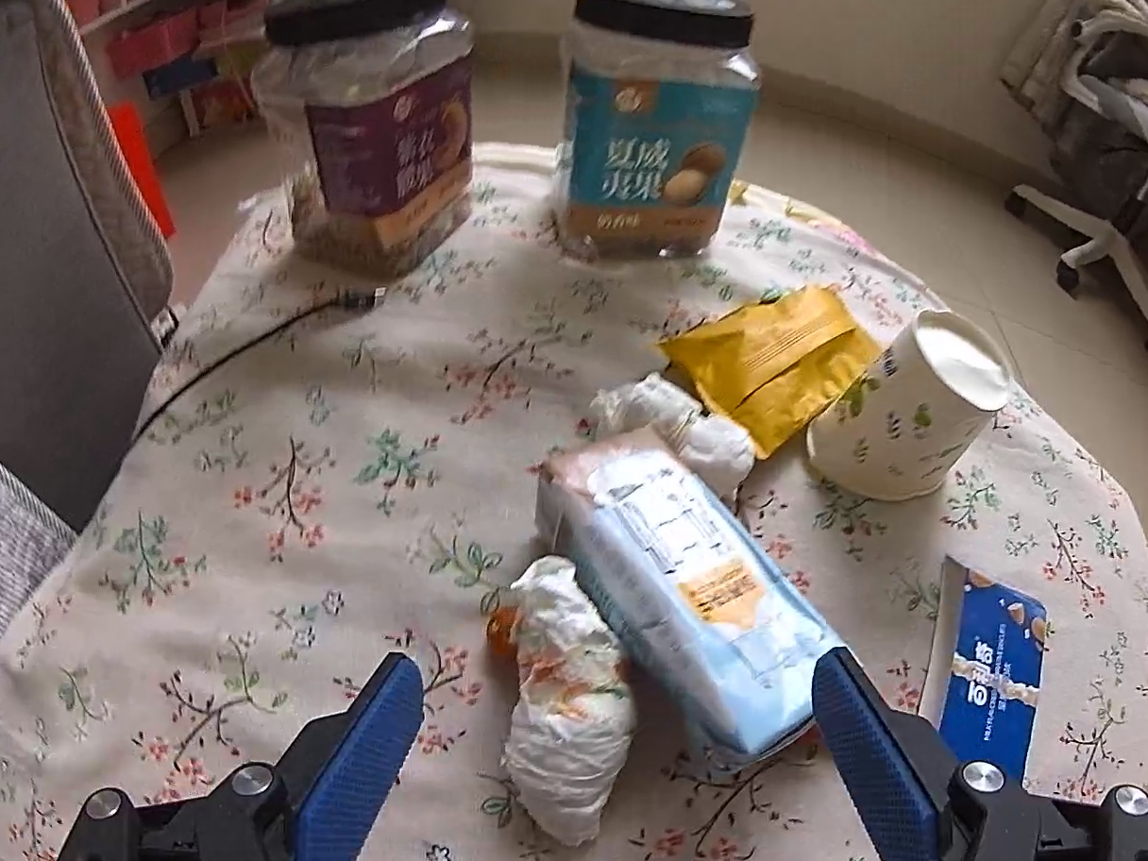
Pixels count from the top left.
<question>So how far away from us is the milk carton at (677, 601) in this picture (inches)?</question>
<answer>6.7</answer>
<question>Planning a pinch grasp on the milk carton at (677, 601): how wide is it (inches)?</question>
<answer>2.2</answer>
